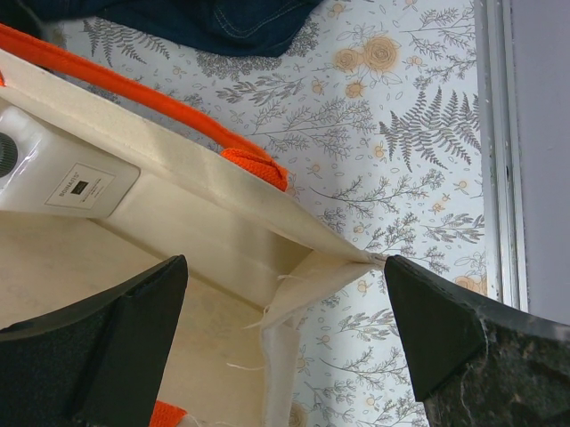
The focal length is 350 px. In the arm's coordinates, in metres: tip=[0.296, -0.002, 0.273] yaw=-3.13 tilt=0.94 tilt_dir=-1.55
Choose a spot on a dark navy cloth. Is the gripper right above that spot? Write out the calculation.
Dark navy cloth: at (224, 27)
Where the gripper would land: (293, 247)
Gap right in the picture: about -0.078 m
Gap up in the picture: about 0.256 m
Picture right, in the arm's axes = (cos(yaw), sin(yaw)) = (cos(-3.13), sin(-3.13)) = (-1.000, -0.012)
Picture up, in the arm's axes = (-sin(yaw), cos(yaw)) = (0.012, -1.000)
Move = gap right * picture right + gap up * picture up = -0.078 * (-1.000, -0.012) + 0.256 * (0.012, -1.000) = (0.081, -0.255) m
Goal = tip + move = (0.296, -0.002) + (0.081, -0.255) = (0.377, -0.257) m
Distance to move = sqrt(0.081^2 + (-0.255)^2) = 0.268 m
Lined up (within 0.02 m)? 0.268 >= 0.02, so no
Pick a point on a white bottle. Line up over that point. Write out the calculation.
White bottle: at (52, 173)
Where the gripper would land: (293, 247)
Gap right in the picture: about -0.197 m
Gap up in the picture: about 0.064 m
Picture right, in the arm's axes = (cos(yaw), sin(yaw)) = (cos(-3.13), sin(-3.13)) = (-1.000, -0.012)
Picture up, in the arm's axes = (-sin(yaw), cos(yaw)) = (0.012, -1.000)
Move = gap right * picture right + gap up * picture up = -0.197 * (-1.000, -0.012) + 0.064 * (0.012, -1.000) = (0.198, -0.062) m
Goal = tip + move = (0.296, -0.002) + (0.198, -0.062) = (0.494, -0.064) m
Distance to move = sqrt(0.198^2 + (-0.062)^2) = 0.207 m
Lined up already (within 0.02 m)? 0.207 >= 0.02, so no
